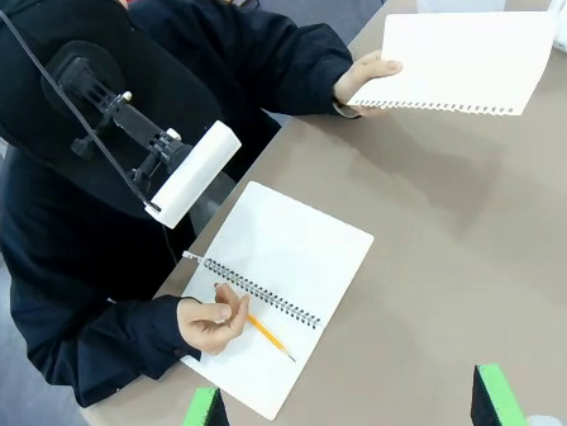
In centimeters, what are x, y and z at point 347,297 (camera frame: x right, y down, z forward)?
(8.4, 11.1, 59.4)

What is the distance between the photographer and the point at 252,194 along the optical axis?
2.219ft

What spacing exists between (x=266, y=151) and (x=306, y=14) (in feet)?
4.29

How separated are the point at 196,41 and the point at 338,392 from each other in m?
0.48

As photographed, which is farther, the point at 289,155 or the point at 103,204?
the point at 289,155

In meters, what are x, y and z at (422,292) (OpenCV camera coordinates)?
(0.185, 0.104, 0.587)

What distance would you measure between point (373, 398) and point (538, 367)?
0.23 m

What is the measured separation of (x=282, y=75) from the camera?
2.118 feet

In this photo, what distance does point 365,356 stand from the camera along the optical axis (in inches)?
21.89

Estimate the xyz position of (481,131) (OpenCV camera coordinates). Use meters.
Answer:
(0.320, -0.137, 0.693)

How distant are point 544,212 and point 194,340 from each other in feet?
1.75

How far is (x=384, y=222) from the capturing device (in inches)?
25.13

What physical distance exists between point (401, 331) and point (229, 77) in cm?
41.6

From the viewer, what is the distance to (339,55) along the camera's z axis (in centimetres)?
61.5

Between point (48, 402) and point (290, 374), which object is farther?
point (48, 402)

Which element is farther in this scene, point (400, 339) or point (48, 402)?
point (48, 402)

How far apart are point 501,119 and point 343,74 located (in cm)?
31.2

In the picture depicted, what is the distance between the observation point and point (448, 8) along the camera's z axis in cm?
60.7

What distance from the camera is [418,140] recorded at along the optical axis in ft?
2.28

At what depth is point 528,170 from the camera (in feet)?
2.15

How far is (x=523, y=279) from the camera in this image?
0.58m

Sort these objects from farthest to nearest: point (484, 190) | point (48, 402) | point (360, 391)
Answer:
point (48, 402) → point (484, 190) → point (360, 391)

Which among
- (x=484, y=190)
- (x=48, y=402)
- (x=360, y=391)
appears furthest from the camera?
(x=48, y=402)
